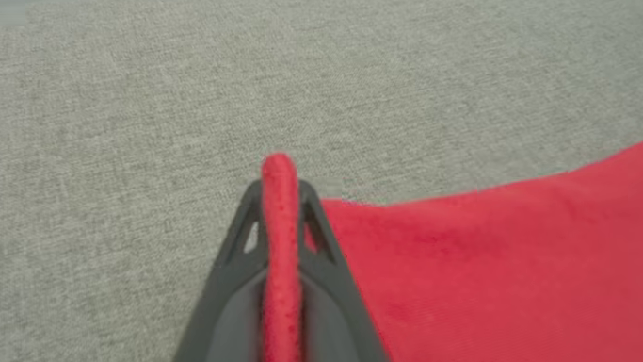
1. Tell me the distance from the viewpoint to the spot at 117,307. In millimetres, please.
116
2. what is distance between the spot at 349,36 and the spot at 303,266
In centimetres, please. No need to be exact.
15
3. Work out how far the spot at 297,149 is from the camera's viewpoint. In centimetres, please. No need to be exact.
16
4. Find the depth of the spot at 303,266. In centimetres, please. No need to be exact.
8
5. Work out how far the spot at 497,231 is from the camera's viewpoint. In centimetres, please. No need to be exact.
14
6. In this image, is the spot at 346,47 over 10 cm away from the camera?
yes
